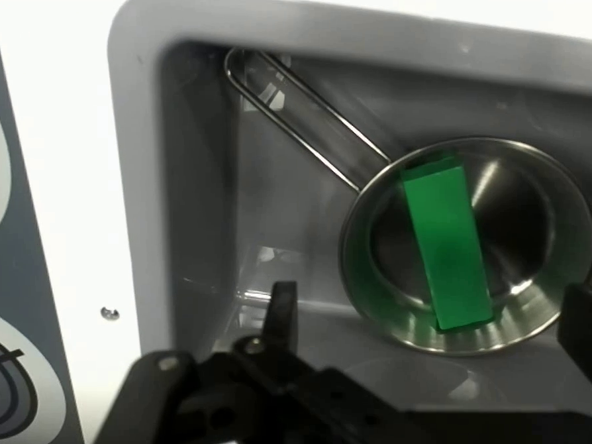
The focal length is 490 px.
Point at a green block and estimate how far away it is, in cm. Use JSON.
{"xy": [434, 181], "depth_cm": 22.3}
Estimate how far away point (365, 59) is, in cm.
14.8
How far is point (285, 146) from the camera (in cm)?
23.8
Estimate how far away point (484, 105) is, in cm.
22.2
